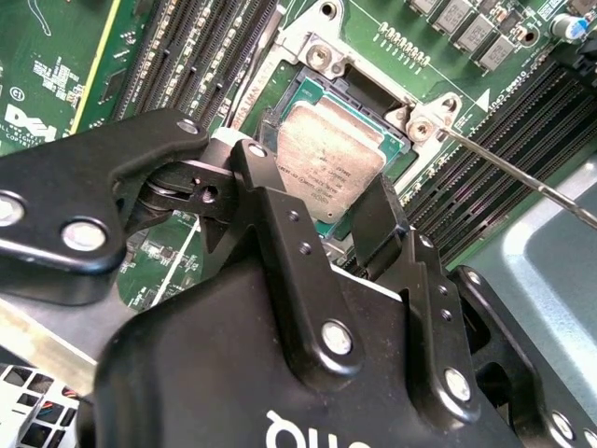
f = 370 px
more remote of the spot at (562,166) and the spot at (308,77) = The spot at (562,166).
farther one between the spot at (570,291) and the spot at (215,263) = The spot at (570,291).
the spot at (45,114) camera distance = 14.6 centimeters.
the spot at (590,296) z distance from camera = 13.2 centimeters.
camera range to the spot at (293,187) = 15.2 centimeters.
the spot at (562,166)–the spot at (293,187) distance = 11.4 centimeters.
